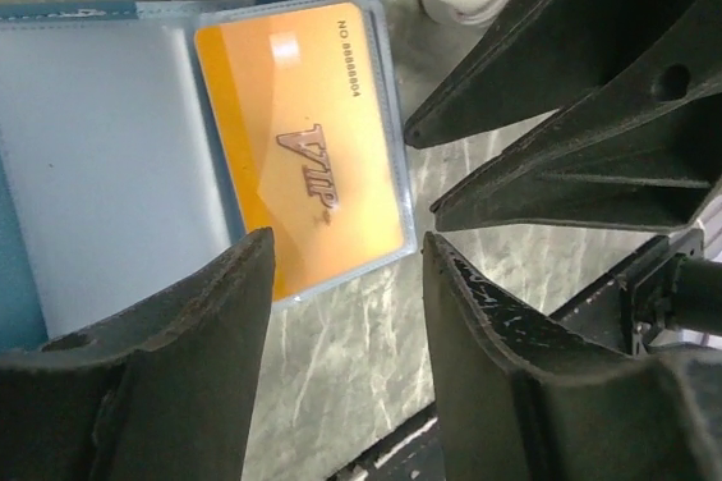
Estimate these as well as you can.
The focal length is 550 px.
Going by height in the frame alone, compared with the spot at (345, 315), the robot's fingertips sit higher.
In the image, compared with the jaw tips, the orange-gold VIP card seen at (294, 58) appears higher.
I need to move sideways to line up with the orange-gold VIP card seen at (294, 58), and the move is 0.7 inches left.
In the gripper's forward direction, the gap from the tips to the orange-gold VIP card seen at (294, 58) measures 2.1 inches.
